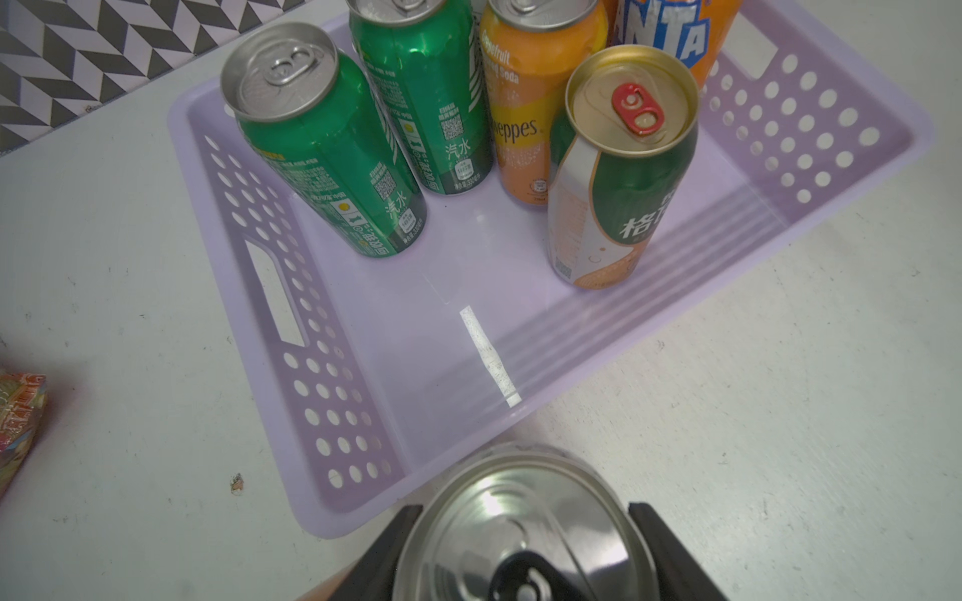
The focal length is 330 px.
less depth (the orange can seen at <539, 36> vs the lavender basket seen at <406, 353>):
orange can
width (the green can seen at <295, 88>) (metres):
0.060
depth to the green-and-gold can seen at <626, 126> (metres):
0.140
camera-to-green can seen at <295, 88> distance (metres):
0.153
